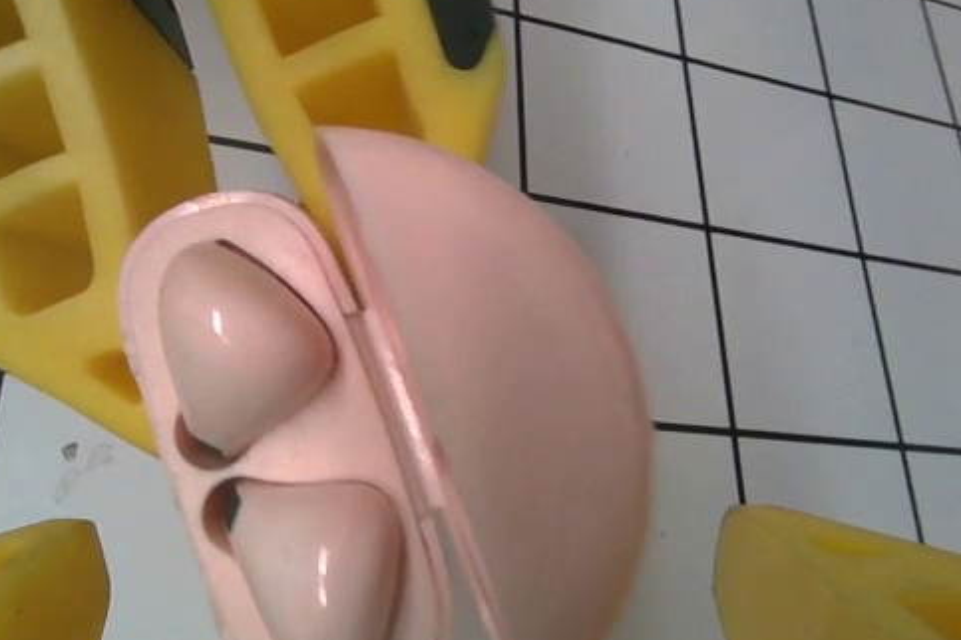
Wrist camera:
**To have a horizontal scan of the image reach the tile at pixel [808, 374] only after the earbud at pixel [251, 354], should it begin at the left or right edge?**
left

**In a Ken Burns effect going from the earbud at pixel [251, 354] to the tile at pixel [808, 374], does the view drift left or right?**
right

**Considering only the tile at pixel [808, 374] and the earbud at pixel [251, 354], is the earbud at pixel [251, 354] in the foreground or the background?**
the foreground

